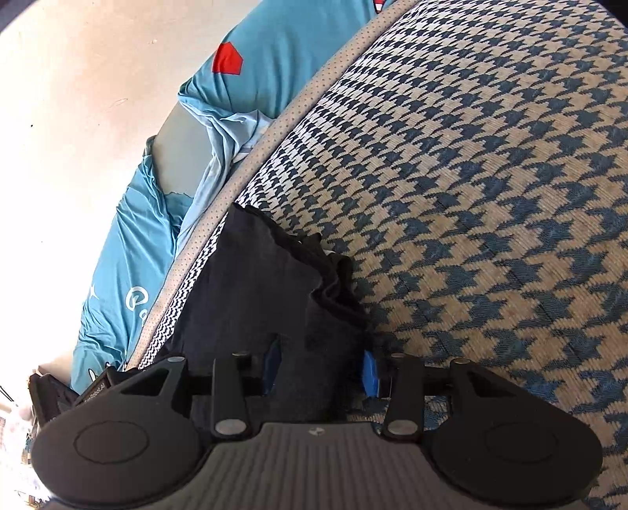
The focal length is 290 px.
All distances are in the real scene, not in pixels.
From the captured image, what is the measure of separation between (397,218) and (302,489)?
6.51 inches

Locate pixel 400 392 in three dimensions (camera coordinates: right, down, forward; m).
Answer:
(0.023, 0.032, 0.072)

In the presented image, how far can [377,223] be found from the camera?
0.636 ft

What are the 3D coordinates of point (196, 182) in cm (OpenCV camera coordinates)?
(-19.6, -14.9, 43.7)

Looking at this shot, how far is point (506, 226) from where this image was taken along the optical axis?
123 mm

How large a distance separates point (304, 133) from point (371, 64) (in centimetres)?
12.2

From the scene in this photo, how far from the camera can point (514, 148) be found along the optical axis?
127 mm

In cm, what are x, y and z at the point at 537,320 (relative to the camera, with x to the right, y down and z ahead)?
(9.2, 2.0, 9.5)

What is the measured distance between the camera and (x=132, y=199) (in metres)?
0.441

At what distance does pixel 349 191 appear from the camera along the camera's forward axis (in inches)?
9.04

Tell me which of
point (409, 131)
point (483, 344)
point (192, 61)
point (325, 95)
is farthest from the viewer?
point (192, 61)

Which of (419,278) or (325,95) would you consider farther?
(325,95)

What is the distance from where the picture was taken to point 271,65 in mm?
355

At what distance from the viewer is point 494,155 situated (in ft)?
0.452

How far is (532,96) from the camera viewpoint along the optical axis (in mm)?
121

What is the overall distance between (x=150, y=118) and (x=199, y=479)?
0.583 meters

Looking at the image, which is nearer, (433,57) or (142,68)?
(433,57)

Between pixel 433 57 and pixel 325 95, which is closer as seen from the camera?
pixel 433 57

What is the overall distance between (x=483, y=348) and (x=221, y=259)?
0.768ft

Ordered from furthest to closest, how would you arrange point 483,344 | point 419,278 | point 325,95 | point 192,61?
1. point 192,61
2. point 325,95
3. point 419,278
4. point 483,344

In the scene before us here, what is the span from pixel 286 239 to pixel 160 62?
462mm

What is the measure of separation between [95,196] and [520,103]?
691 millimetres

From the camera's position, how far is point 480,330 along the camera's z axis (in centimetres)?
11.5
